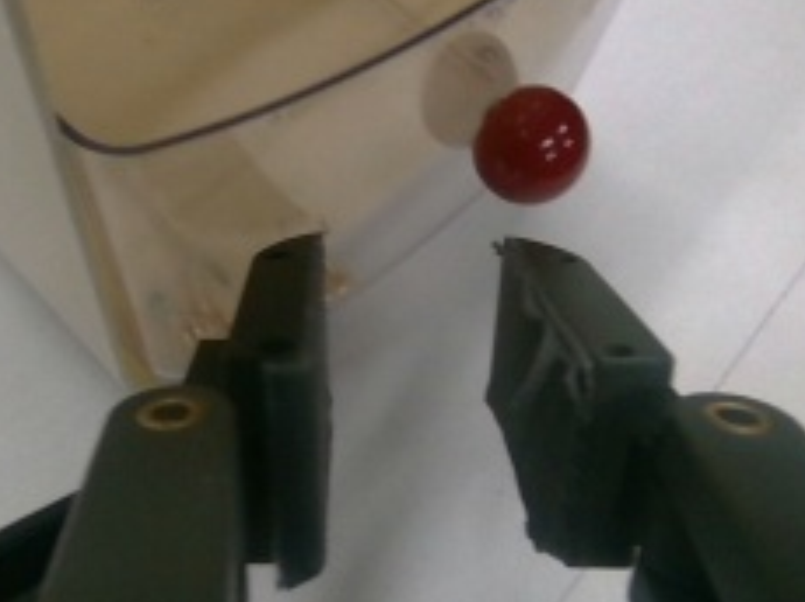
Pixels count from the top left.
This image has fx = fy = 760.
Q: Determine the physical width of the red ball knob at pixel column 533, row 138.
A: About 0.6 inches
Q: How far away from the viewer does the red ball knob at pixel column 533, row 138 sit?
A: About 4.2 inches
